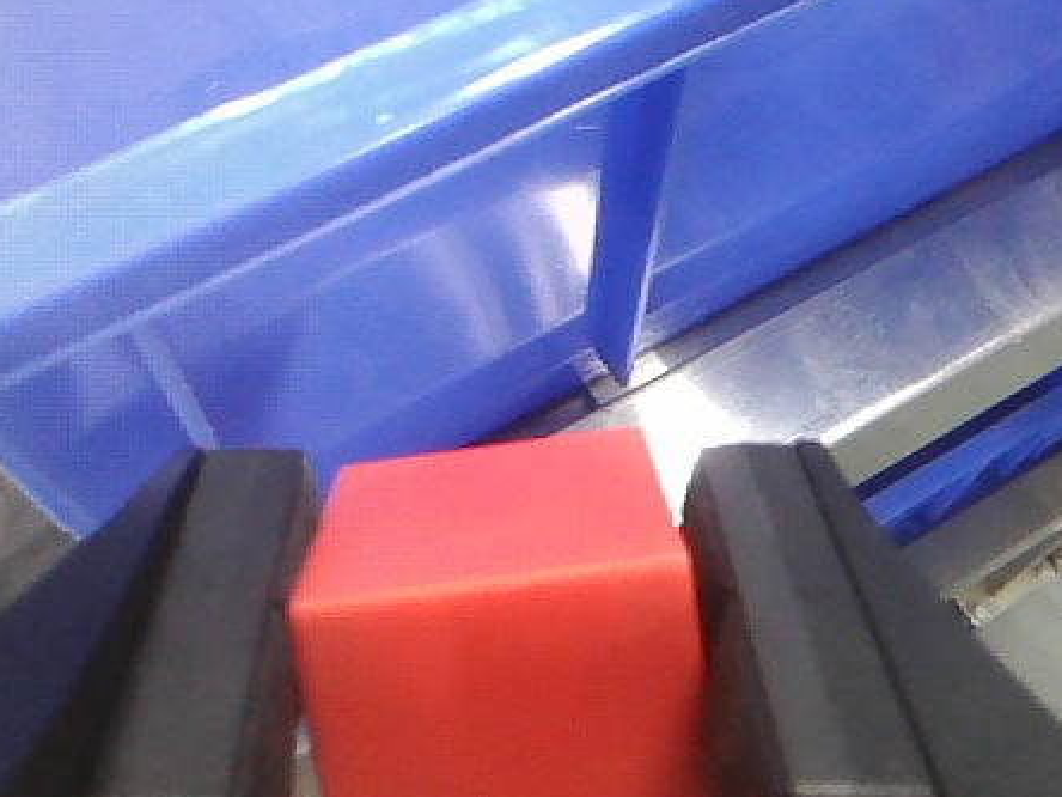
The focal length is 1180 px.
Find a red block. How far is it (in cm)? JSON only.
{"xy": [496, 635], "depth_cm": 10.3}
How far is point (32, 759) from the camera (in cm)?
6.9
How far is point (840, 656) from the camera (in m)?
0.087
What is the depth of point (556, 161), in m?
0.224
